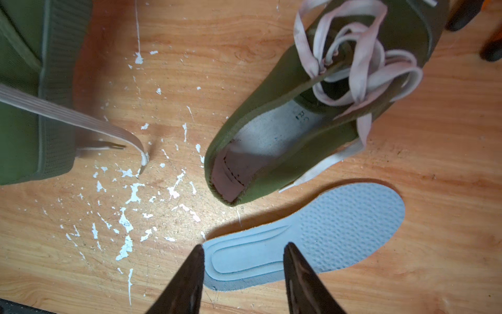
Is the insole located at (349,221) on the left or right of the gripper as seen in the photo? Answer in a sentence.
With respect to the fingers, the insole located at (349,221) is located on the right.
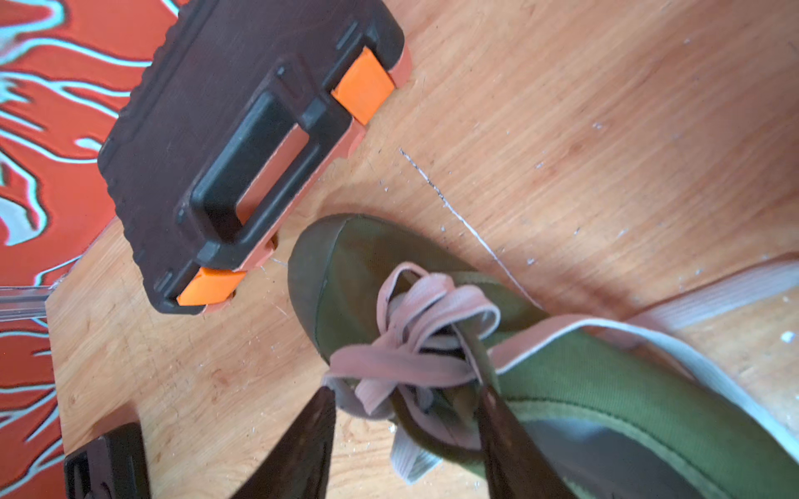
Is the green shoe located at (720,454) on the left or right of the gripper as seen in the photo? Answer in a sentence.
With respect to the fingers, the green shoe located at (720,454) is located on the right.
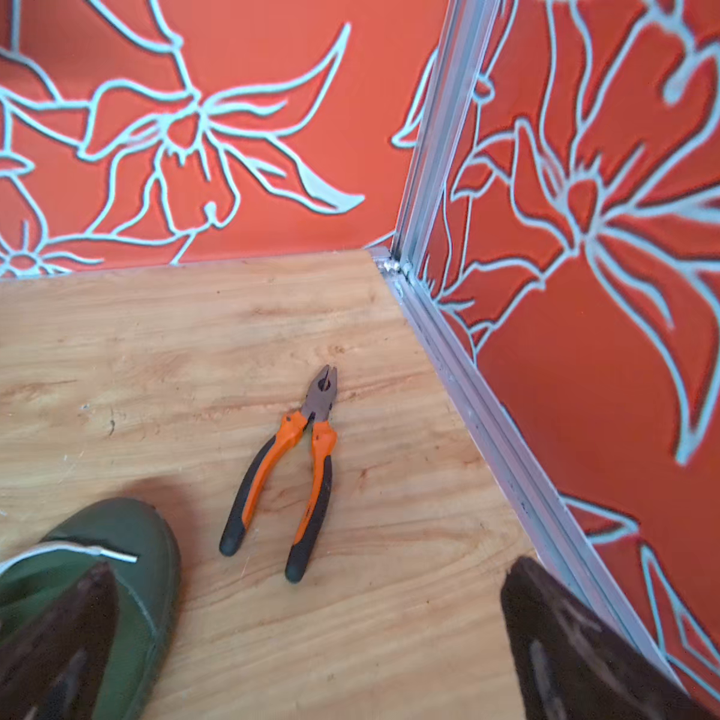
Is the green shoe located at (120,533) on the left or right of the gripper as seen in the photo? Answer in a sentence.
With respect to the fingers, the green shoe located at (120,533) is located on the left.
